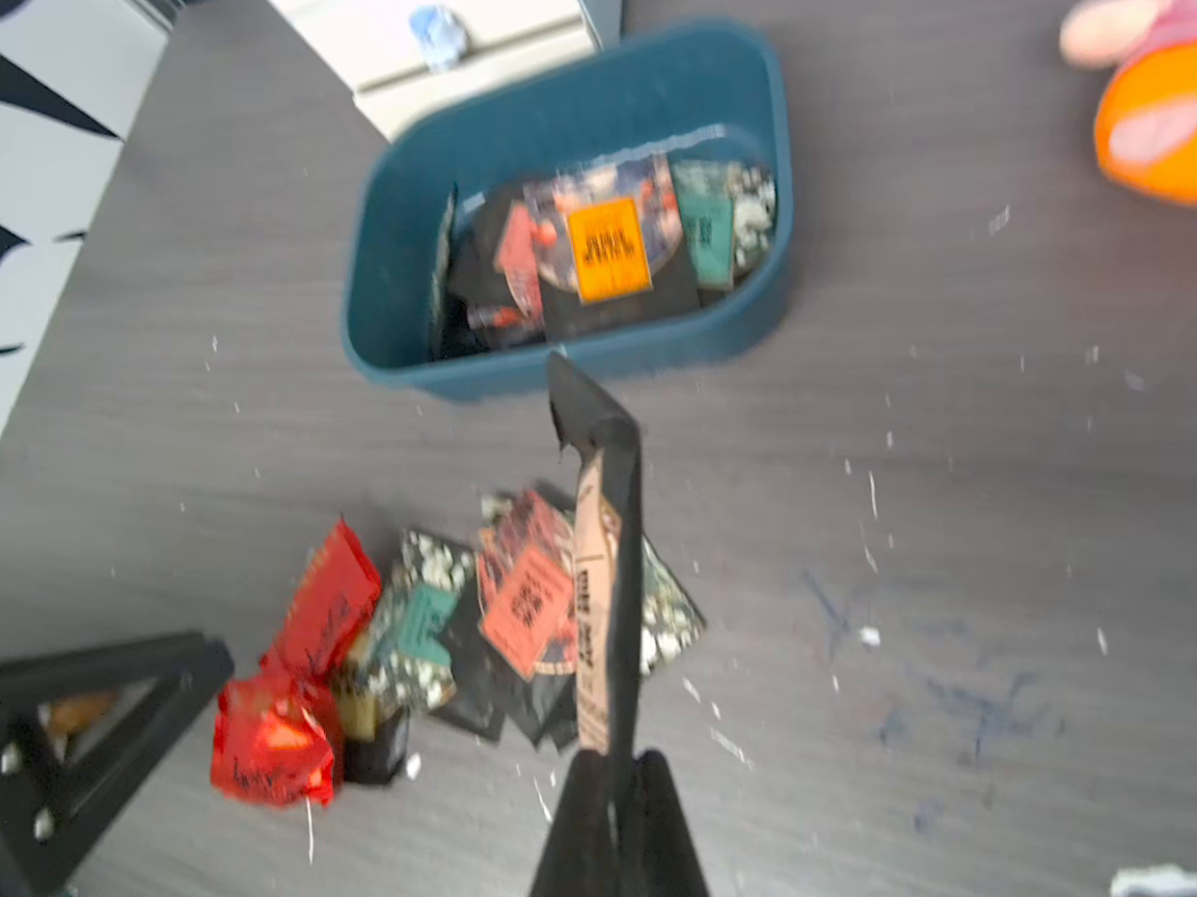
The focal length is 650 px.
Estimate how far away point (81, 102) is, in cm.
66.1
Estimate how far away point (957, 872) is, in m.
0.232
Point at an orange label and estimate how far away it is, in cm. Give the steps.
Pixel: (604, 228)
Edge pixels: (598, 205), (618, 296)
Apparent size = sqrt((618 - 598)**2 + (296 - 205)**2) = 93 px
Actual size ~ 4.2 cm
Depth = focal length * actual size / apparent size = 650 * 4.2 / 93 = 29.4 cm
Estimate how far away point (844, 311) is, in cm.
30.9
